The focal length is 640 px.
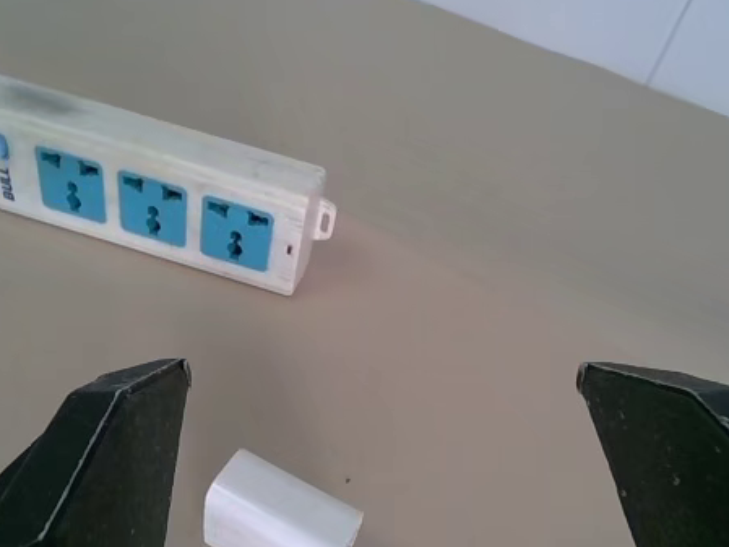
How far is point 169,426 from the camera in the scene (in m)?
0.09

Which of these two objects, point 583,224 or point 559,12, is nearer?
point 583,224

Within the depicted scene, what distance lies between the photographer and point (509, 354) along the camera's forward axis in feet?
1.07

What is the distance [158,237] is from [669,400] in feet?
0.89

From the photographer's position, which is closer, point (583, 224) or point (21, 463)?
point (21, 463)

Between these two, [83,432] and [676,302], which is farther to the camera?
[676,302]

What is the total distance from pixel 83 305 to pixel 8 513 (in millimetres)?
250

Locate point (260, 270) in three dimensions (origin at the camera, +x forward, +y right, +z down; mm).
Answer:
(312, -51, -1)

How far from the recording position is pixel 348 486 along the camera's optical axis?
9.86 inches

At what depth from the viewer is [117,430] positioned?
0.07 m

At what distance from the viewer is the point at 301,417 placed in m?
0.27

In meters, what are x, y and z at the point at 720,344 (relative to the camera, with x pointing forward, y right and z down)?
(0.368, 0.201, 0.041)

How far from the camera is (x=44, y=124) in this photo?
11.34 inches

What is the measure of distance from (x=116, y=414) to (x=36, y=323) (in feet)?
0.77

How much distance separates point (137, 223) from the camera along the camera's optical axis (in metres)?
0.31

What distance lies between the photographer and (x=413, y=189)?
41.7cm

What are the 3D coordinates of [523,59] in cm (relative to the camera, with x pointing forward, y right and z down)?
(61.7, 14.7, -19.9)

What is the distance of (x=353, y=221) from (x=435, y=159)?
101 mm

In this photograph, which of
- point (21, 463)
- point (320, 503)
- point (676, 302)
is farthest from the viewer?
point (676, 302)

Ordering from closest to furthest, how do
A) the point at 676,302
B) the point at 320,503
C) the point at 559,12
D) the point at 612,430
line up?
the point at 612,430 → the point at 320,503 → the point at 676,302 → the point at 559,12

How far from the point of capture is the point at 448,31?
2.056 feet

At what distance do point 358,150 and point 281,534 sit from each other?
11.42 inches

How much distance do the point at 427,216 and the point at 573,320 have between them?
106 mm
